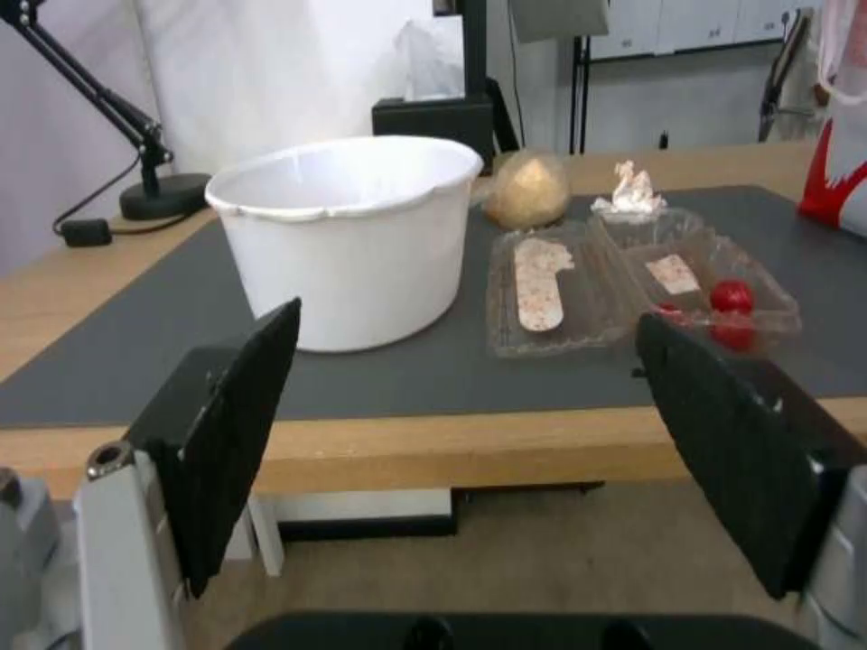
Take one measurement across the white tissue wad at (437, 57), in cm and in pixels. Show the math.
Actual size ≈ 10.0 cm
Edges: (403, 60), (462, 56)
Size in the image = √((462 − 403)² + (60 − 56)²) = 59 px
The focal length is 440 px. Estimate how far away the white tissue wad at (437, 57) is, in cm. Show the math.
Distance = focal length × actual size / size in the image = 440 × 10.0 / 59 = 74.6 cm
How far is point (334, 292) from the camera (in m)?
0.311
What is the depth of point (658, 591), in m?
1.043
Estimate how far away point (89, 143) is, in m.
0.849
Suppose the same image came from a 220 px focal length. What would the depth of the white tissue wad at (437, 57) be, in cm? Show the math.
Distance = focal length × actual size / size in the image = 220 × 10.0 / 59 = 37.3 cm
